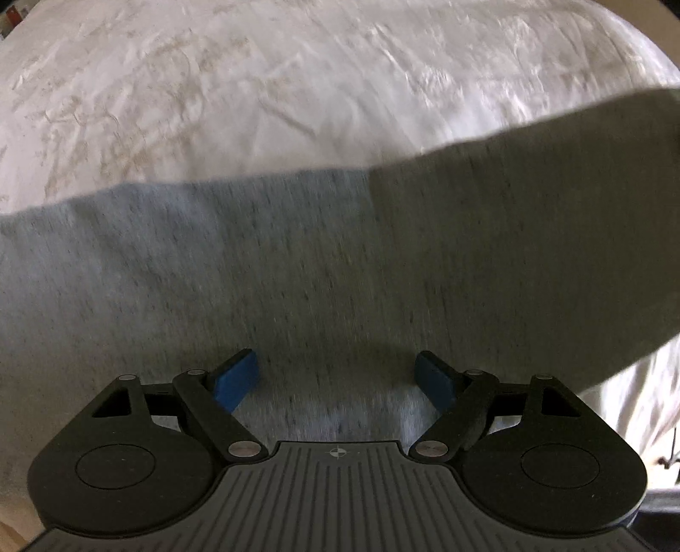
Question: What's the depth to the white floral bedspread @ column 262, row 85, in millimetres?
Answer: 204mm.

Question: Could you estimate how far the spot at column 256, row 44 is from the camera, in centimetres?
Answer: 21.9cm.

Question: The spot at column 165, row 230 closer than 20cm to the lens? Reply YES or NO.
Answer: YES.

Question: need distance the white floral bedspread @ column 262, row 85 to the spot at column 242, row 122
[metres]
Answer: 0.042m.

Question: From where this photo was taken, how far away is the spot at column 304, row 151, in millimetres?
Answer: 189mm.

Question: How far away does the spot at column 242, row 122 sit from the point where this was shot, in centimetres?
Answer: 19.3cm.

